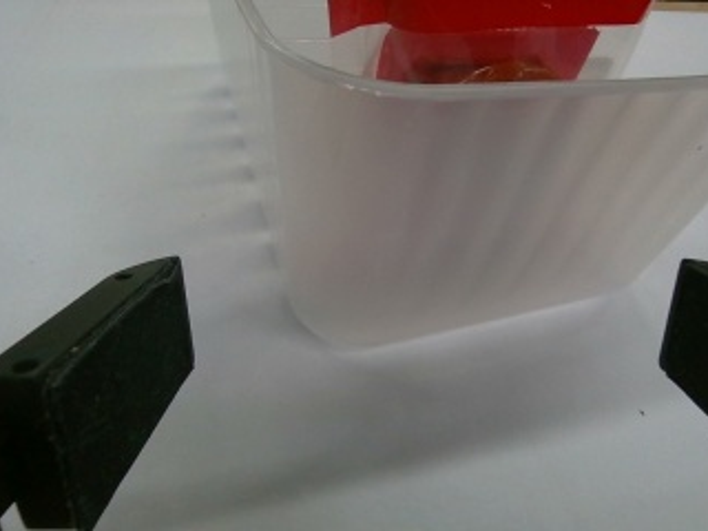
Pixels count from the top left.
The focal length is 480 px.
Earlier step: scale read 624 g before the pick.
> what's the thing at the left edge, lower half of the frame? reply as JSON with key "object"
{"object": "black gripper finger"}
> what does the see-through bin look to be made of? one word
plastic
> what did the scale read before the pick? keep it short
624 g
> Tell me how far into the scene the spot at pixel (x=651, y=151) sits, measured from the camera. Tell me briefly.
The spot at pixel (x=651, y=151) has a depth from the camera of 10.8 cm.
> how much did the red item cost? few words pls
can't tell from the photo
